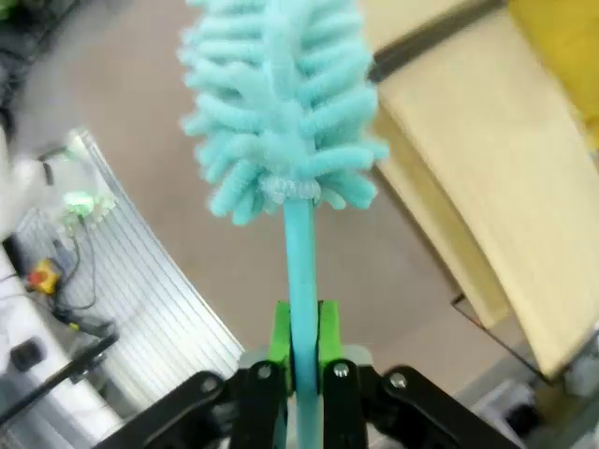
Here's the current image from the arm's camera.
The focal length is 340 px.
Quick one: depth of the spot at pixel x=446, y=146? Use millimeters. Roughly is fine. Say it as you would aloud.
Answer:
two hundred ninety-three millimetres
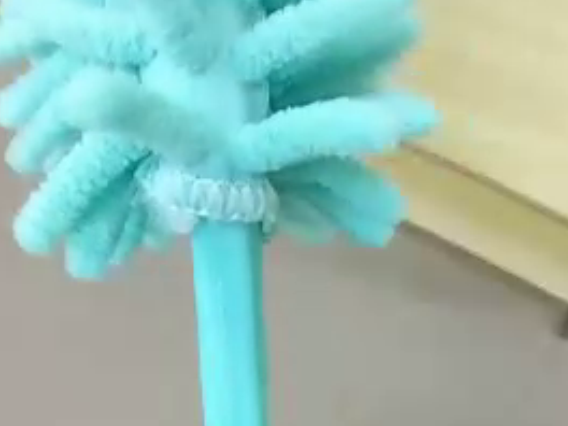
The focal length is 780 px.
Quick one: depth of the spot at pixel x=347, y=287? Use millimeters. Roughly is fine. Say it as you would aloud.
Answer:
six hundred forty-five millimetres
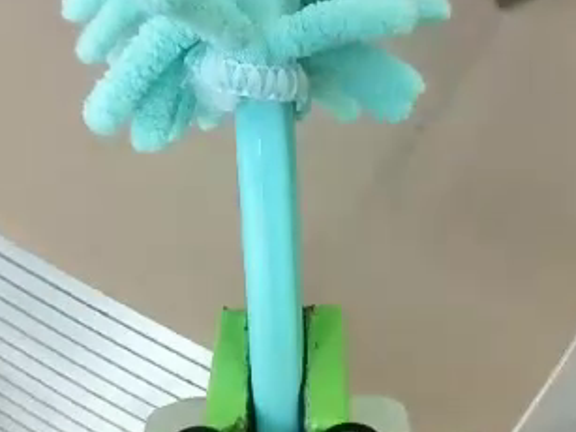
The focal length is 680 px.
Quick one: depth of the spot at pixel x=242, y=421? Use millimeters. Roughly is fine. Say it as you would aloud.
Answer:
one hundred thirty millimetres
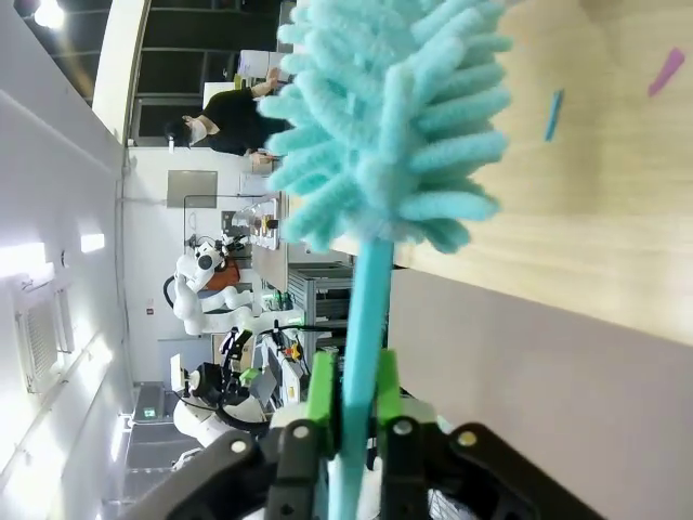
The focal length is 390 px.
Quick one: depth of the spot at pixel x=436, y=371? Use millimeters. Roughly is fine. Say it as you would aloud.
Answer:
eight hundred eighty-eight millimetres
